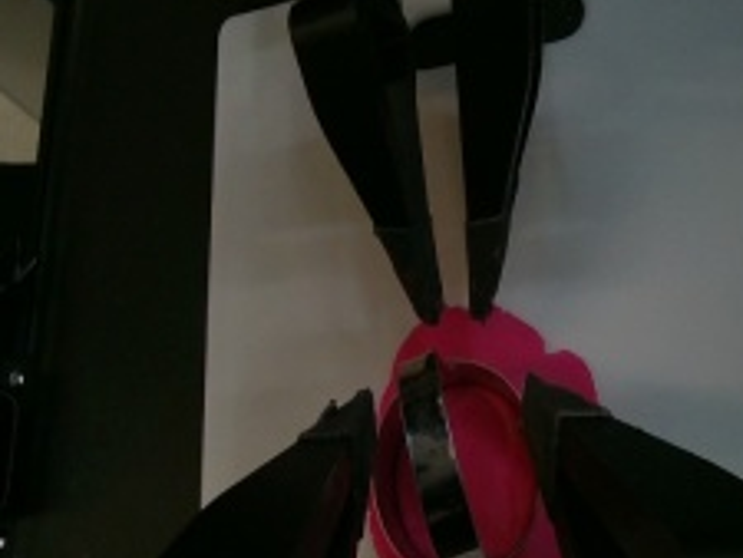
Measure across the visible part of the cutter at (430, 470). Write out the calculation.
Physical size ≈ 1.2 cm
Edges: (412, 475), (457, 464)
Size in pixels = √((457 - 412)² + (475 - 464)²) = 46 px
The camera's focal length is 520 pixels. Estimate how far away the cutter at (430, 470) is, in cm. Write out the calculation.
Distance from the camera = focal length × physical size / size in pixels = 520 × 1.2 / 46 = 13.6 cm
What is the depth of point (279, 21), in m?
0.263
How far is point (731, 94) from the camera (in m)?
0.210
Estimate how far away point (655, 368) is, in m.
0.197
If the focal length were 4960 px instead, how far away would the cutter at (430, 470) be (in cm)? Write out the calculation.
Distance from the camera = focal length × physical size / size in pixels = 4960 × 1.2 / 46 = 129.4 cm
